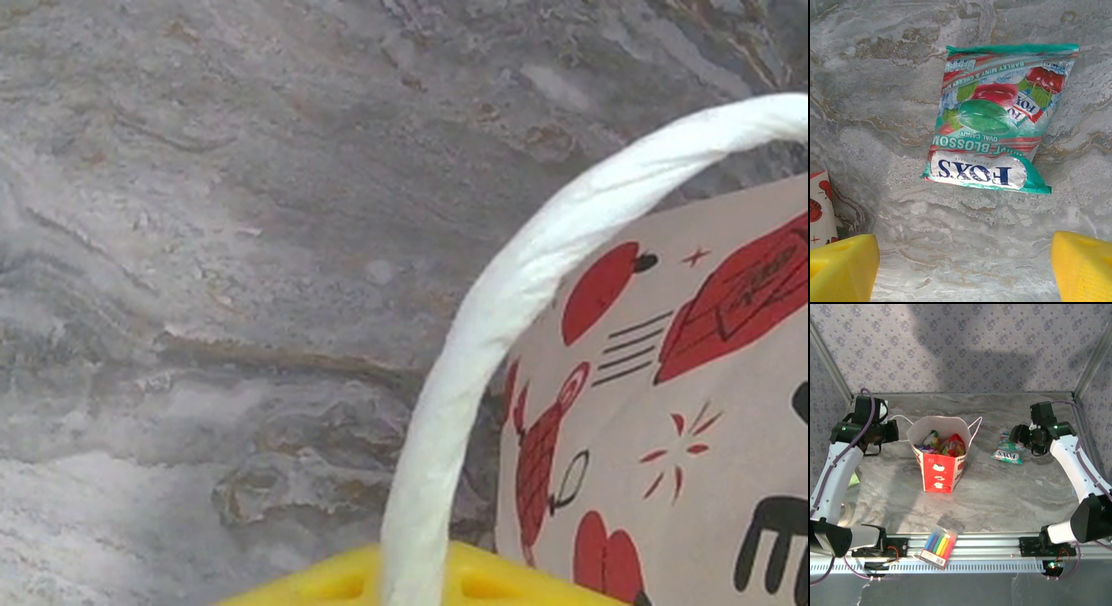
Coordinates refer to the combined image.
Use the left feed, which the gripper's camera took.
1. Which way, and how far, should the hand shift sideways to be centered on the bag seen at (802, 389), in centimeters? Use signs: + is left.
-5.7
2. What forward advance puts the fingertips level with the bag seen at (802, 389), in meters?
0.038
